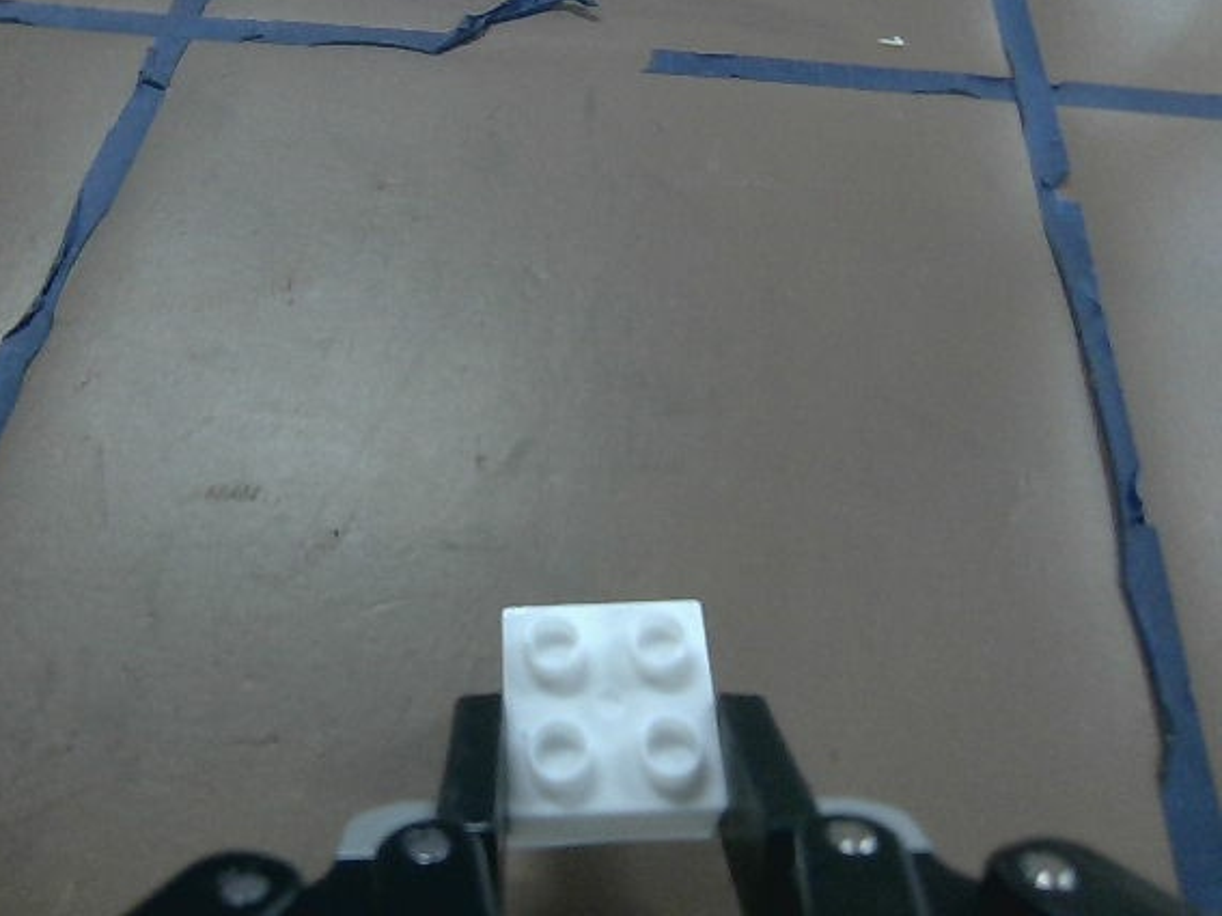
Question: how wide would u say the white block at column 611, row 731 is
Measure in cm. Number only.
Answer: 3.0

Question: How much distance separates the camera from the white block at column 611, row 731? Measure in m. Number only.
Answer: 0.144

